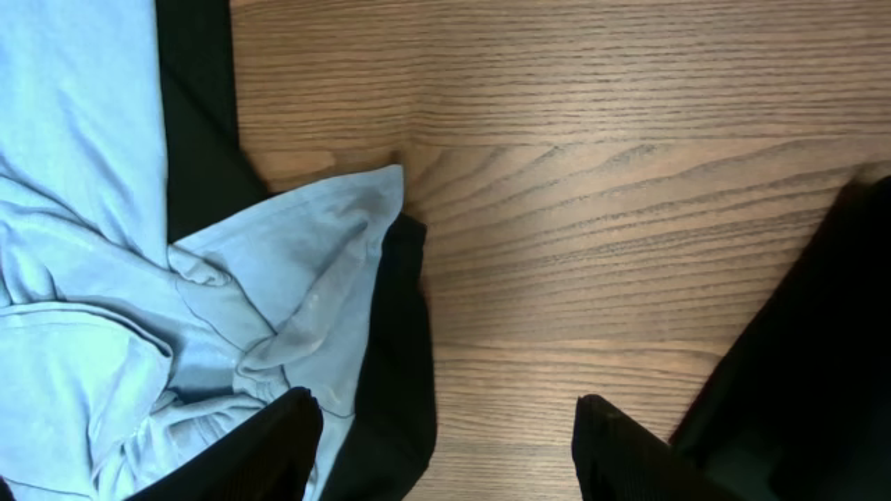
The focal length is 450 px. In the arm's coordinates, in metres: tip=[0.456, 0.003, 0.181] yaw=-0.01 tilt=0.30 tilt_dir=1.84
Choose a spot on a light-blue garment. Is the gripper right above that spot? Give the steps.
Light-blue garment: at (162, 334)
Spot straight below the gripper: (471, 256)
Error right in the image ~ -0.195 m
Error up in the image ~ -0.053 m
Image right, in the arm's axes = (cos(yaw), sin(yaw)) = (cos(-0.01), sin(-0.01)) = (1.000, -0.010)
Image up, in the arm's axes = (-sin(yaw), cos(yaw)) = (0.010, 1.000)
Move = error right * image right + error up * image up = -0.195 * (1.000, -0.010) + (-0.053) * (0.010, 1.000) = (-0.196, -0.051) m
New position = tip + move = (0.456, 0.003) + (-0.196, -0.051) = (0.260, -0.048) m
Distance to move = sqrt((-0.196)**2 + (-0.051)**2) = 0.203 m
Lined up (within 0.02 m)? 0.203 >= 0.02, so no
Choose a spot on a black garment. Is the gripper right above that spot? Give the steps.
Black garment: at (215, 185)
Spot straight below the gripper: (471, 256)
Error right in the image ~ -0.151 m
Error up in the image ~ 0.042 m
Image right, in the arm's axes = (cos(yaw), sin(yaw)) = (cos(-0.01), sin(-0.01)) = (1.000, -0.010)
Image up, in the arm's axes = (-sin(yaw), cos(yaw)) = (0.010, 1.000)
Move = error right * image right + error up * image up = -0.151 * (1.000, -0.010) + 0.042 * (0.010, 1.000) = (-0.151, 0.044) m
New position = tip + move = (0.456, 0.003) + (-0.151, 0.044) = (0.305, 0.047) m
Distance to move = sqrt((-0.151)**2 + 0.044**2) = 0.157 m
Lined up (within 0.02 m)? 0.157 >= 0.02, so no
